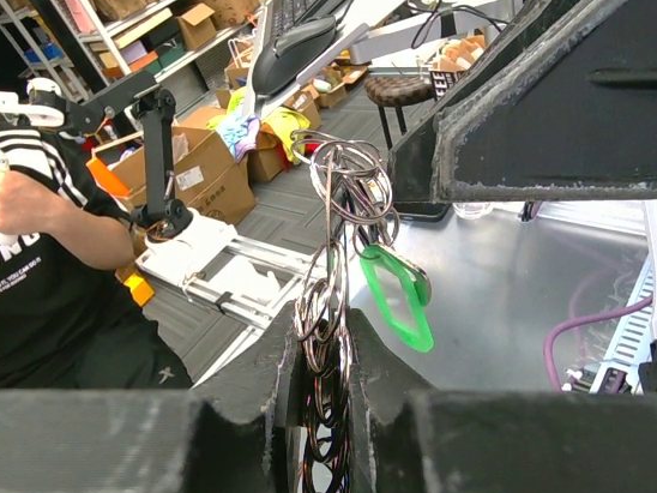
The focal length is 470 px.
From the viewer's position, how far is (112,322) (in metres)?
0.883

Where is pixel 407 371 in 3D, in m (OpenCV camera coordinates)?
(0.015, 0.024, 0.090)

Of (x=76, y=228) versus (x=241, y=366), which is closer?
(x=241, y=366)

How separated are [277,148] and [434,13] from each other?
2162 millimetres

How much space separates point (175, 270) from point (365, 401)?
0.810 meters

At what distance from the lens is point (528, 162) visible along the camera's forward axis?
0.090 meters

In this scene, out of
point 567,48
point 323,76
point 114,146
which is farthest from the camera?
point 114,146

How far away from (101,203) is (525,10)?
0.776 meters

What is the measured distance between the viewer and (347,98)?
3231 millimetres

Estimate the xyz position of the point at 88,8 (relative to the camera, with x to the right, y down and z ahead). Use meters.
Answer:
(-1.559, -1.539, 3.067)

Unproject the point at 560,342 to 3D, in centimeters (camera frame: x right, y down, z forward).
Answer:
(27.5, 11.4, 54.7)

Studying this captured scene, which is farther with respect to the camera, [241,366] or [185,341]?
[185,341]

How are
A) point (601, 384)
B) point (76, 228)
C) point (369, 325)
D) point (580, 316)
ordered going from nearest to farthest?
point (369, 325) < point (601, 384) < point (580, 316) < point (76, 228)

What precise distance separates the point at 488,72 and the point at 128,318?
3.001ft

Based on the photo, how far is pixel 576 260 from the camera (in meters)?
0.625

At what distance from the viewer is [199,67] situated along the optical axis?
3.798 meters

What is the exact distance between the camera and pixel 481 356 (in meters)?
0.568

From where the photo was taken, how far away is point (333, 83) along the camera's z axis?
323.9cm

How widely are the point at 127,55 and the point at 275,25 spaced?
3246 mm

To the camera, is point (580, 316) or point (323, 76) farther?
point (323, 76)

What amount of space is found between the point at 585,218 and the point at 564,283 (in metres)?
0.127

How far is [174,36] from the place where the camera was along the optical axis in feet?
11.599

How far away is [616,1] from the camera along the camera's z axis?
89mm
